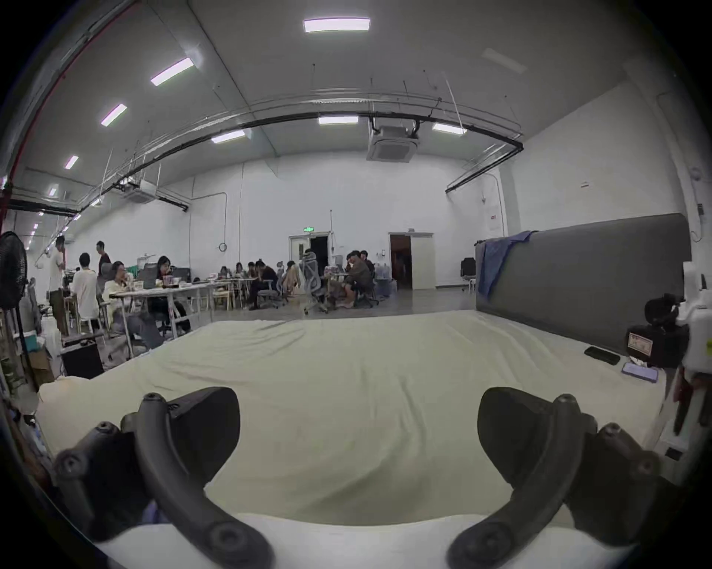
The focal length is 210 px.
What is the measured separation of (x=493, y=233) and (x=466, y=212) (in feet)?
4.60

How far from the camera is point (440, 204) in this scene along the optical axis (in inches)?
287.70

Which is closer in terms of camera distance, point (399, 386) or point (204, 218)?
point (399, 386)

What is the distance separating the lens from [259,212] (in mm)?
6929

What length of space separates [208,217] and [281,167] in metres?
3.49

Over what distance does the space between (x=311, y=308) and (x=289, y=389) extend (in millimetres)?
4088

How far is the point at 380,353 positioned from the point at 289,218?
7212mm

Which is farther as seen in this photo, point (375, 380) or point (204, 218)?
point (204, 218)

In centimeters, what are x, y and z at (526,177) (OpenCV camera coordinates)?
(602.6, -384.4, 525.6)

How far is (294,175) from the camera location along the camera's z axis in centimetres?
690.0

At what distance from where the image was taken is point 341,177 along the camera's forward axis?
7026 mm

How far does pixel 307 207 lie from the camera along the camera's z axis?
7049mm

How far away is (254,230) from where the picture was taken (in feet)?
22.88

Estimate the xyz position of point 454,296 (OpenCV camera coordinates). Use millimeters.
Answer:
(2778, 312, 5603)

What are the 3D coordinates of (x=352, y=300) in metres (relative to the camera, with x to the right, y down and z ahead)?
(-0.085, 0.336, 4.587)

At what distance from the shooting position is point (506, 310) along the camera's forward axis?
1103mm

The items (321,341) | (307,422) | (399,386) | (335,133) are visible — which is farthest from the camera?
(335,133)

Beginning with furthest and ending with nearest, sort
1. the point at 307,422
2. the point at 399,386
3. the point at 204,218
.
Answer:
the point at 204,218, the point at 399,386, the point at 307,422

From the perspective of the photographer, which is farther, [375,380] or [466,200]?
[466,200]

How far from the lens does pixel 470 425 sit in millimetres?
345

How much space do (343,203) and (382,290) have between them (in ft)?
11.22

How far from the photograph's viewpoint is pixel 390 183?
7146 mm

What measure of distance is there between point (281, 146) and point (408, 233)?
5598mm
